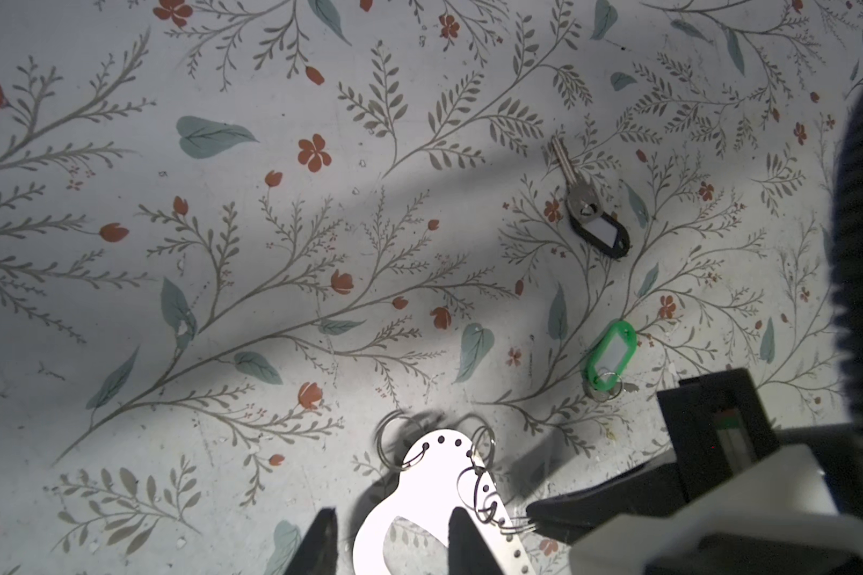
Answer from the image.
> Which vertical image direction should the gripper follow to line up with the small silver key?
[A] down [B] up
[B]
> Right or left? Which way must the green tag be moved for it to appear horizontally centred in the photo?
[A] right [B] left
[B]
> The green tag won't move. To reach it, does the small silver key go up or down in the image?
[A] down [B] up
[A]
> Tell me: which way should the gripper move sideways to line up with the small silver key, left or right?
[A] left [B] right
[B]
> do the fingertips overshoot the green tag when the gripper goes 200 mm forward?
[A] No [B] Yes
[B]
